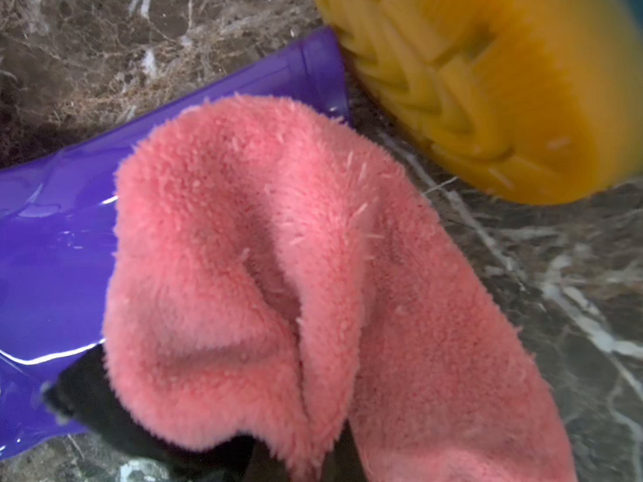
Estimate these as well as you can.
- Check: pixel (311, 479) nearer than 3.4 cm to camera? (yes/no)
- No.
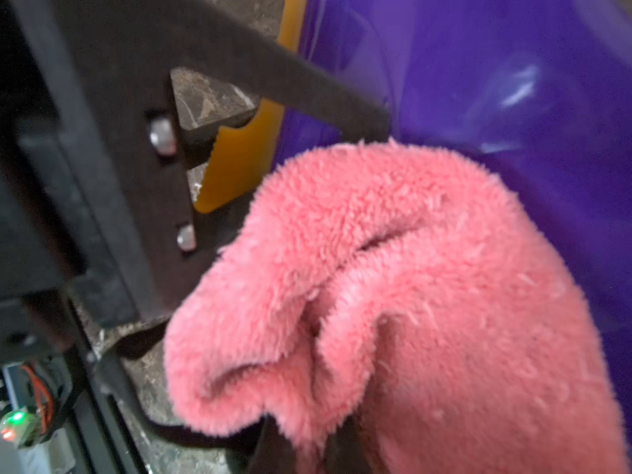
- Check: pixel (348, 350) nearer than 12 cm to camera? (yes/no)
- Yes.
